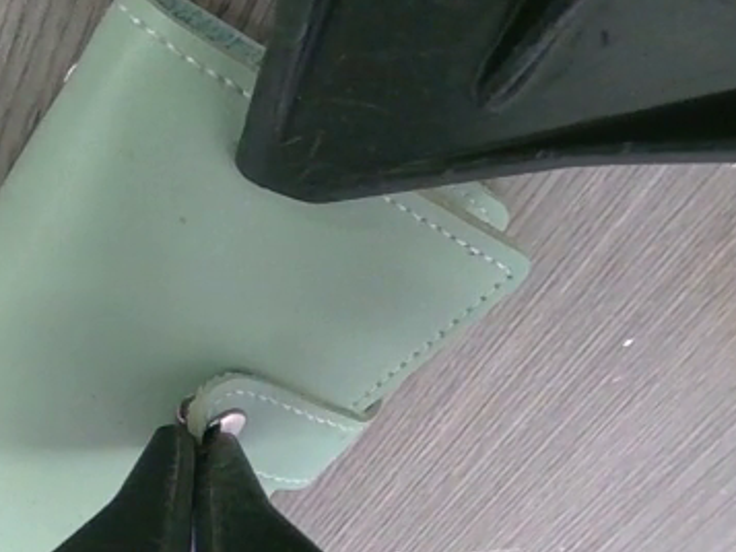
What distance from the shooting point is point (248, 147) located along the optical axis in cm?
11.3

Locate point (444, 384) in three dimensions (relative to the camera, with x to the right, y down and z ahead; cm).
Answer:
(1.5, 2.3, 19.0)

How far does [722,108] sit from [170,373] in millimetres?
85

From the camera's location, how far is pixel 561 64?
91 mm

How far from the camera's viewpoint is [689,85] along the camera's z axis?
9.0 cm

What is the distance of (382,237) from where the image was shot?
133 mm

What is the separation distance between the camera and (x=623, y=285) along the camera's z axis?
189 millimetres

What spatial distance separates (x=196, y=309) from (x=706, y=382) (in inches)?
5.44

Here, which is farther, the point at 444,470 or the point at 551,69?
the point at 444,470

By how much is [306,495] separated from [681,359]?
8.9 centimetres

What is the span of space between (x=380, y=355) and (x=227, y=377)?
2.5 cm

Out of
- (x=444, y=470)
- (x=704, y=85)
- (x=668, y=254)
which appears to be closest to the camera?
(x=704, y=85)

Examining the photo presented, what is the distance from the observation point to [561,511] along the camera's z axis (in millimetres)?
241

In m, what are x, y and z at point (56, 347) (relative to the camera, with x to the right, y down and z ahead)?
(-0.047, 0.011, 0.128)

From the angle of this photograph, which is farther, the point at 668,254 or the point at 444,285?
the point at 668,254

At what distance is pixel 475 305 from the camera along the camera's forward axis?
0.145 meters

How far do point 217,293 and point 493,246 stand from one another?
0.042 metres

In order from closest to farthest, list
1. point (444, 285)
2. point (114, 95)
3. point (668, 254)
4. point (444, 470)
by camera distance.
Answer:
point (114, 95) → point (444, 285) → point (668, 254) → point (444, 470)

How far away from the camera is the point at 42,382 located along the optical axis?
131 millimetres

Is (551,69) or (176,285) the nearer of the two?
(551,69)

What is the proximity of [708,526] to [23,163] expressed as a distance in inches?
8.97

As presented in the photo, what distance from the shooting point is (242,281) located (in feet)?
0.429

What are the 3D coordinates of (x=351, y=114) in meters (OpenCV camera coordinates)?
(-0.002, -0.018, 0.103)
